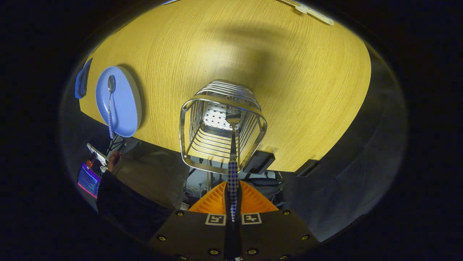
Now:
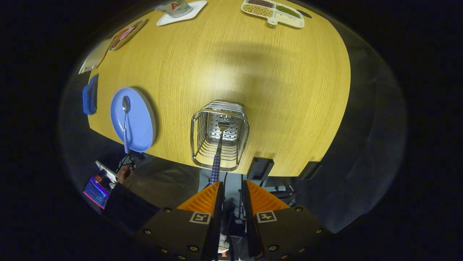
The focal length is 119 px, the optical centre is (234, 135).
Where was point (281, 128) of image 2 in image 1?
[290, 122]
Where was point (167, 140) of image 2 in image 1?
[155, 123]
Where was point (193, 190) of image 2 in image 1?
[182, 174]
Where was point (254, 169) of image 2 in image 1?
[252, 163]
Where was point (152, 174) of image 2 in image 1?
[141, 158]
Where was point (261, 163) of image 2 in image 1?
[261, 157]
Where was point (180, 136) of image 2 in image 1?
[170, 121]
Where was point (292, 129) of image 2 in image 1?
[302, 125]
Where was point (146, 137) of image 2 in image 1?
[131, 120]
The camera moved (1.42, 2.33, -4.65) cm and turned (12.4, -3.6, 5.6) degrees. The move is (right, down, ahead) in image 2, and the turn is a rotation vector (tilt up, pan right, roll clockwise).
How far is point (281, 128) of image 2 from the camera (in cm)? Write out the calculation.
Match in image 1: (290, 122)
Lens distortion: too large to triangulate
Estimated depth ~ 24.6 cm
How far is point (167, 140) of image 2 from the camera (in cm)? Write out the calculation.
Match in image 1: (155, 123)
Lens distortion: too large to triangulate
Estimated depth ~ 27.8 cm
